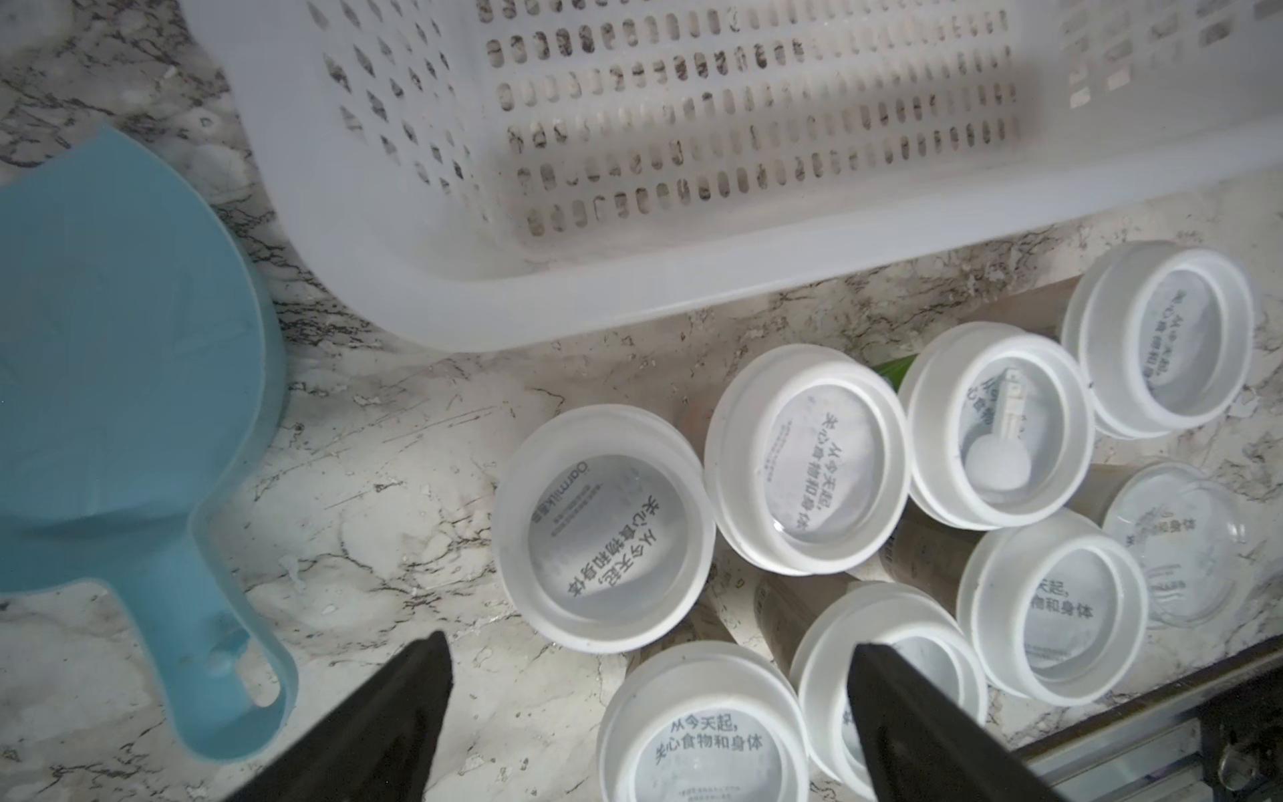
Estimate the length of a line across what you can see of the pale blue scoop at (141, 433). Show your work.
Physical size ≈ 16.6 cm
Endpoints: (131, 139), (150, 658)
Size in the image = sqrt((150 - 131)^2 + (658 - 139)^2) = 519 px
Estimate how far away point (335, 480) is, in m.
0.19
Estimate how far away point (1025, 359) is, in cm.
15.4
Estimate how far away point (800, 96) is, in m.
0.21
